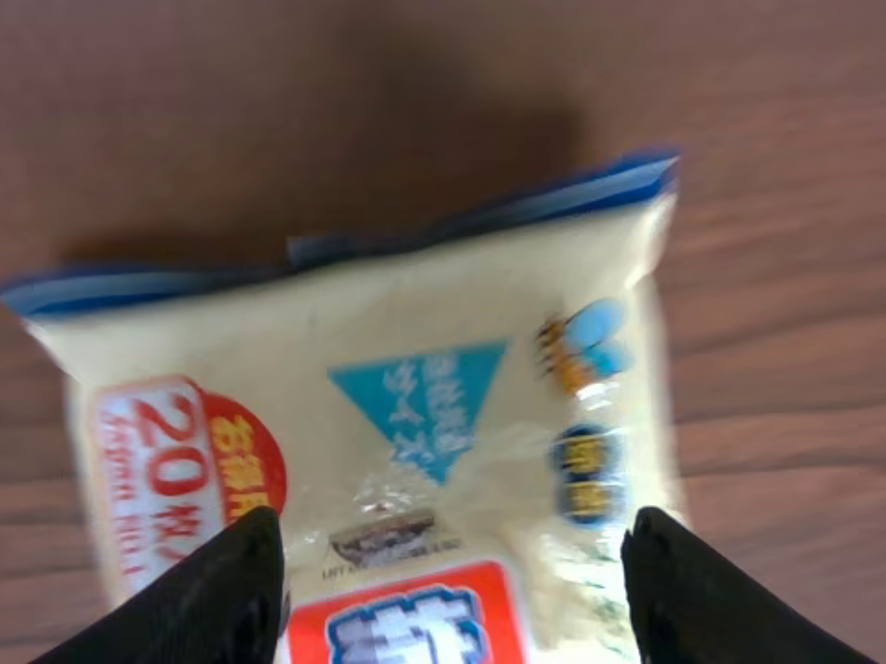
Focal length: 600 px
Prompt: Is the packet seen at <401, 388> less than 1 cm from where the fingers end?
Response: no

